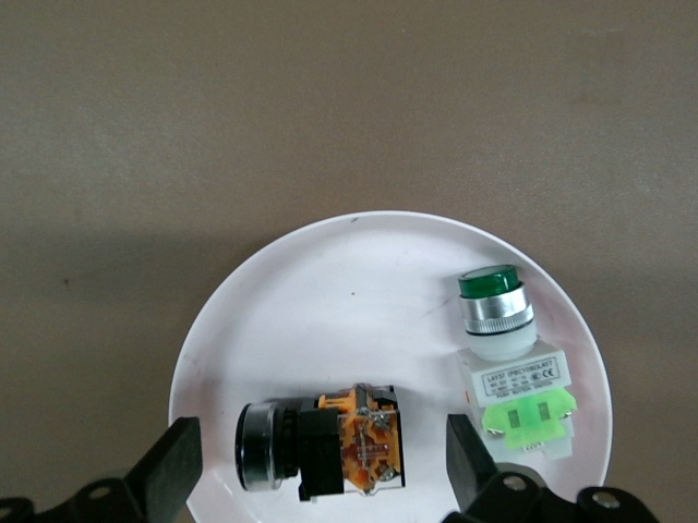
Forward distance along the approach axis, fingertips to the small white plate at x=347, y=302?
2.7 centimetres

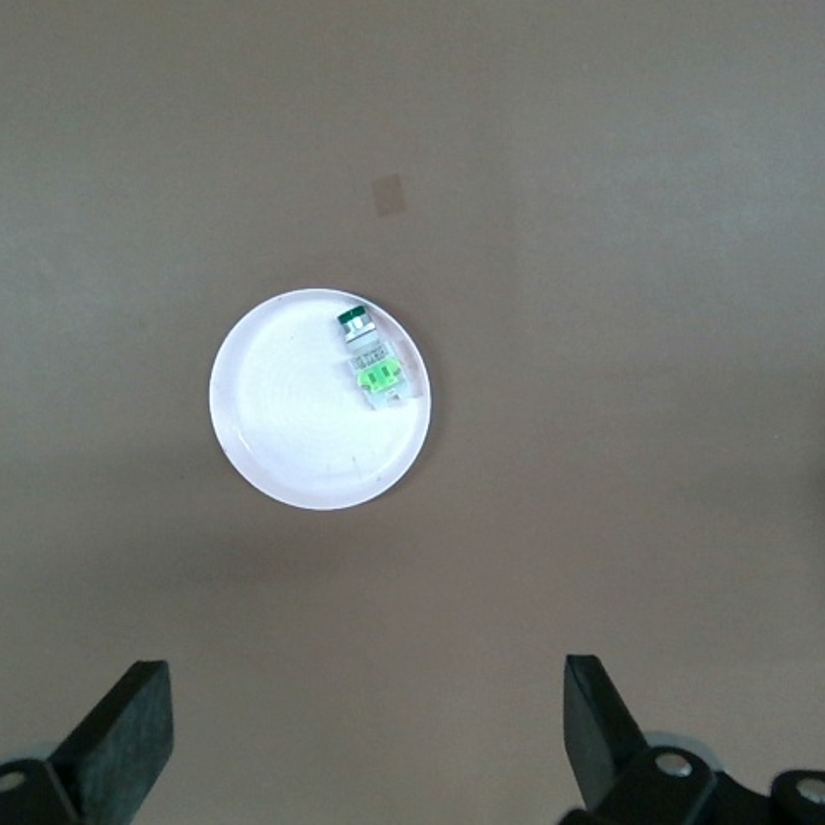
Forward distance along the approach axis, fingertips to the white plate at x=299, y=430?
40.9 centimetres

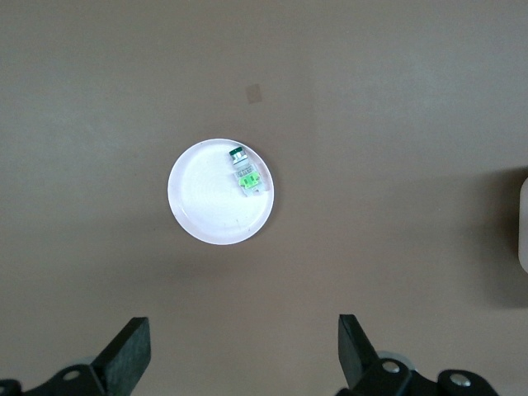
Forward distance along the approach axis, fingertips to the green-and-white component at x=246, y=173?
37.6 centimetres

